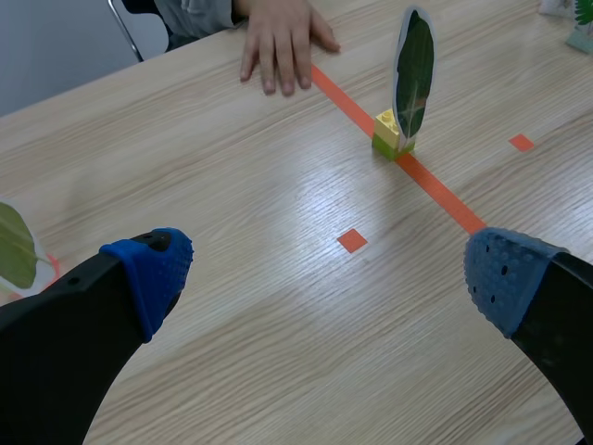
How far back from the lens is point (348, 191)? (in centimetres) Answer: 36.2
how far away is point (482, 409) from point (123, 248)
(in centimetres) Answer: 27.3
For this image, determine the depth of point (482, 409). (in centimetres) Answer: 25.8
From this vantage point, how far off is point (578, 211)? (in centimetres) Answer: 33.2
